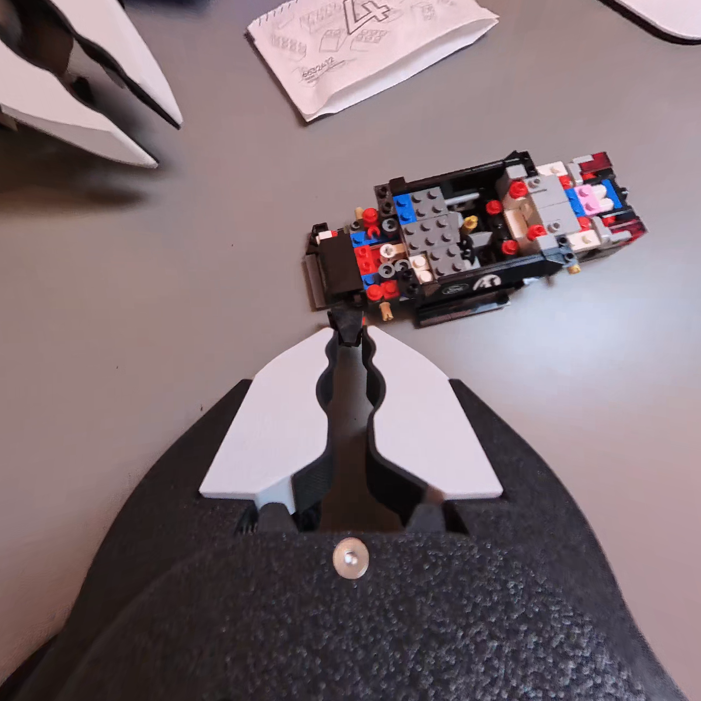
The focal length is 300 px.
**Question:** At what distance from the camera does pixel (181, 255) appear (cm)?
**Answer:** 17.4

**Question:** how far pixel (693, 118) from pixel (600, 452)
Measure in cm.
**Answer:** 20.5

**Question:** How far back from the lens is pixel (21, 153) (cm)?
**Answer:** 19.7

